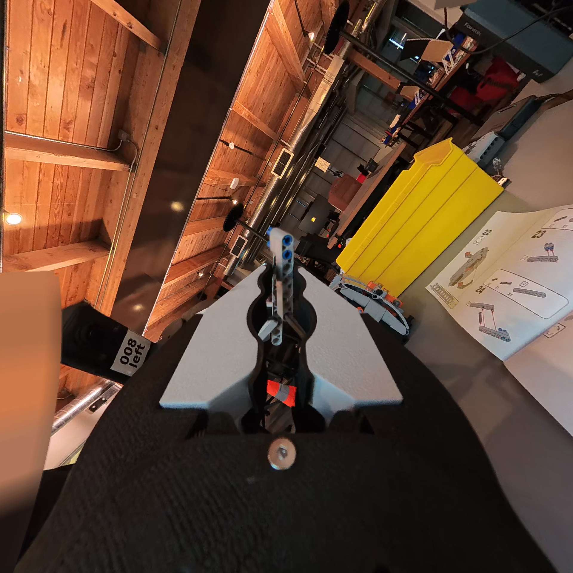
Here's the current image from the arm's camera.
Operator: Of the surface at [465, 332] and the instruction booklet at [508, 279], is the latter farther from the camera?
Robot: no
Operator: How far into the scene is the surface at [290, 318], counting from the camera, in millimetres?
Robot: 152 mm
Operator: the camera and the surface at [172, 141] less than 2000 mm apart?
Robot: no
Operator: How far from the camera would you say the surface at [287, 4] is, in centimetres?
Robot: 398.7 cm
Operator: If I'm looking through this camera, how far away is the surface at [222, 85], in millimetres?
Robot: 2422 mm
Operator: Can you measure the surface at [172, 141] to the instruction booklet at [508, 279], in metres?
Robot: 3.346 m
